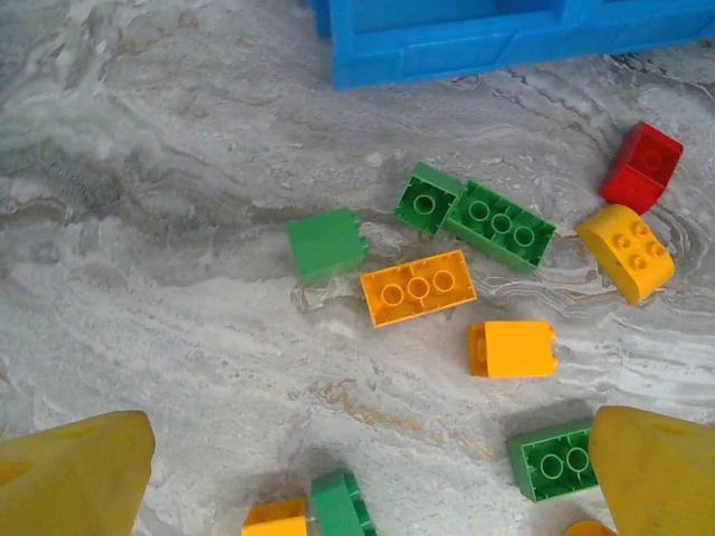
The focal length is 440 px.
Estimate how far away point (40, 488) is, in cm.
6.4
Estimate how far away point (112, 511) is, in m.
0.08
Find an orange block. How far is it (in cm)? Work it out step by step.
Position in the image: (406, 290)
Opposite edges: (366, 302), (468, 273)
Size in pixels = √((468 - 366)² + (302 - 273)²) = 106 px
Actual size ≈ 6.4 cm
Depth = focal length × actual size / size in pixels = 440 × 6.4 / 106 = 26.6 cm
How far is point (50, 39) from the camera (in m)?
0.30
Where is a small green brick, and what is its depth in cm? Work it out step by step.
Position in the image: (329, 246)
Opposite edges: (294, 255), (358, 234)
Size in pixels = √((358 - 294)² + (255 - 234)²) = 67 px
Actual size ≈ 3.8 cm
Depth = focal length × actual size / size in pixels = 440 × 3.8 / 67 = 25.0 cm
